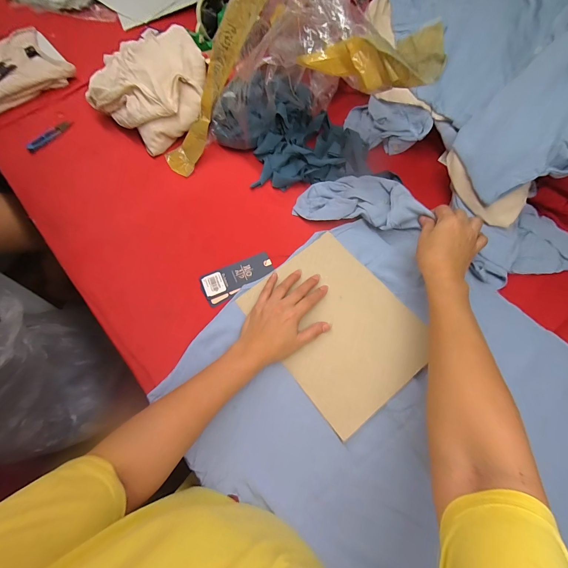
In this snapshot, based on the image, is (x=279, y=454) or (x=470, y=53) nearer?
(x=279, y=454)

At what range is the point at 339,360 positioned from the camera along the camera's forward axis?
416 mm

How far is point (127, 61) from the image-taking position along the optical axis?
0.54 m

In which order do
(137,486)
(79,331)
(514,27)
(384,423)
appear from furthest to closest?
1. (79,331)
2. (514,27)
3. (384,423)
4. (137,486)

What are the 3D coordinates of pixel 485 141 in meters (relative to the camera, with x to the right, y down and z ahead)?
(0.311, -0.219, 0.432)

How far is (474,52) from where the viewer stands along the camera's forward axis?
0.45 meters

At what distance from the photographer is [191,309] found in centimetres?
49.8

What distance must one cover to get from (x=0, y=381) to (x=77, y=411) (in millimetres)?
312

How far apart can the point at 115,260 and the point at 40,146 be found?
344 mm

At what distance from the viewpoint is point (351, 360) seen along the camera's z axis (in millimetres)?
414

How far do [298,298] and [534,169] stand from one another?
0.38 meters

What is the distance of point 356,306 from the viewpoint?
438 millimetres

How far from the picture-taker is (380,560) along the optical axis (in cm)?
31.6

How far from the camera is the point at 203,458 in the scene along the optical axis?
37.1 centimetres

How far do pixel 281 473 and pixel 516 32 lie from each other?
748 millimetres

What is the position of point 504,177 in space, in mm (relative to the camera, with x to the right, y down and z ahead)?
(330, -160, 419)

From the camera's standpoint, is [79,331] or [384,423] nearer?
[384,423]

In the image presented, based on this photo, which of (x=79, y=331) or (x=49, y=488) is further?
(x=79, y=331)

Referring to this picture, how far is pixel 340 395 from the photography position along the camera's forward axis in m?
0.40

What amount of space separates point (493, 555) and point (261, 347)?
27.8 cm

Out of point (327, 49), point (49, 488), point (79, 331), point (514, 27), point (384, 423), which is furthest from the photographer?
point (79, 331)

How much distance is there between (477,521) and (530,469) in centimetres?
6.8

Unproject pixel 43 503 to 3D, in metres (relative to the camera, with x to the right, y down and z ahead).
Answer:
(-0.187, 0.171, 0.218)
